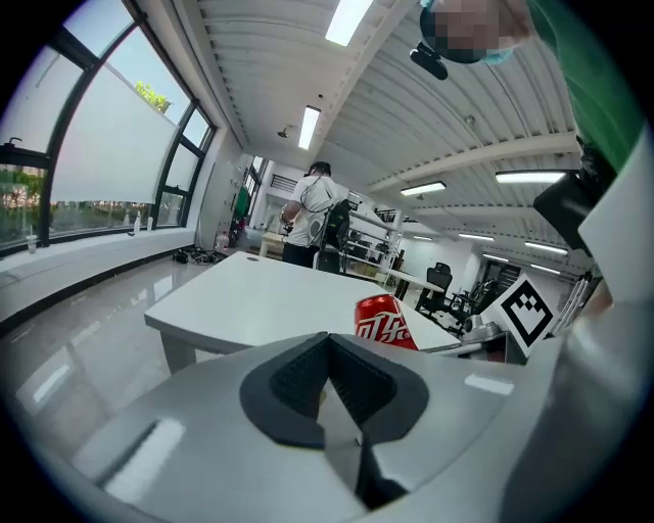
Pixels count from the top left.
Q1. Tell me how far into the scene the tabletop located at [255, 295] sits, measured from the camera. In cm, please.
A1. The tabletop located at [255, 295] sits 35.3 centimeters from the camera.

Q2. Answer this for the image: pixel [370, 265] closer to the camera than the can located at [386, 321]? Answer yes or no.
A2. No

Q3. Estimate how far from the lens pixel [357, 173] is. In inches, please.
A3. Seen from the camera, pixel [357, 173] lies at a depth of 143.4 inches.

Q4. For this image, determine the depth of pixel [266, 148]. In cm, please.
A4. From where the picture was taken, pixel [266, 148] is about 335.2 centimeters away.

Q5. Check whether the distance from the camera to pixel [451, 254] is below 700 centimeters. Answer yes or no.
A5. Yes

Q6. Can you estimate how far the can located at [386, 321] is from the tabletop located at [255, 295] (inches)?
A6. The segment joining the tabletop located at [255, 295] and the can located at [386, 321] has a length of 12.1 inches.

